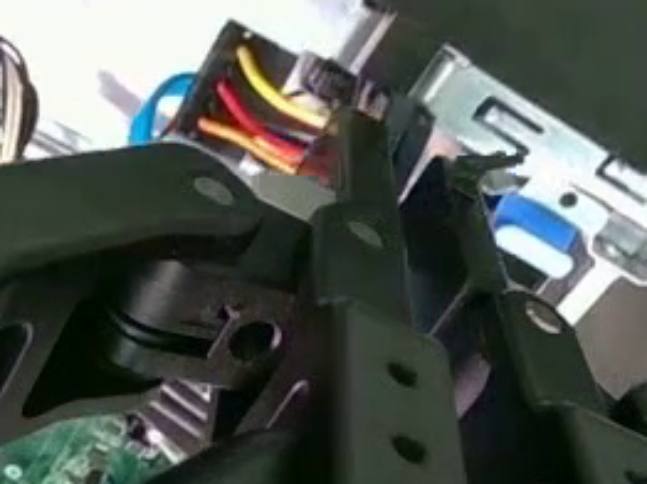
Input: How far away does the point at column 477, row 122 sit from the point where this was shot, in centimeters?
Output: 16.2 cm
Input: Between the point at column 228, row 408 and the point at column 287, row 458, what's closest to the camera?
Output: the point at column 287, row 458
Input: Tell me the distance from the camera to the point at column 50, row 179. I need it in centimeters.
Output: 9.8 cm
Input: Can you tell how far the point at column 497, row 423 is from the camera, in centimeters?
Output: 11.2 cm
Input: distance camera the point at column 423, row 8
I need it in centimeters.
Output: 14.9 cm
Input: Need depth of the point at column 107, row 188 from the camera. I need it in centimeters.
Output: 10.1 cm
